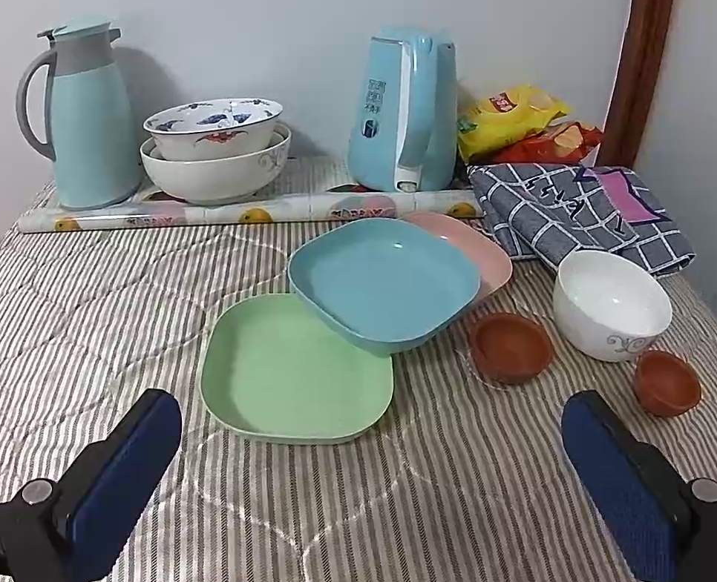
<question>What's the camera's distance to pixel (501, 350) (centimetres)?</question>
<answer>roughly 38.3 centimetres</answer>
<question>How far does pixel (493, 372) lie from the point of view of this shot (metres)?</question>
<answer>roughly 0.351 metres</answer>
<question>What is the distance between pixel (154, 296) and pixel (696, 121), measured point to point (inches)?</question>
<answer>roughly 31.3 inches</answer>
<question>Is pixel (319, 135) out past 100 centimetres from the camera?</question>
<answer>nope</answer>
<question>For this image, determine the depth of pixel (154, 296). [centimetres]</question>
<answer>roughly 42.4 centimetres</answer>
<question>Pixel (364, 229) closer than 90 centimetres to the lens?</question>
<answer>yep</answer>
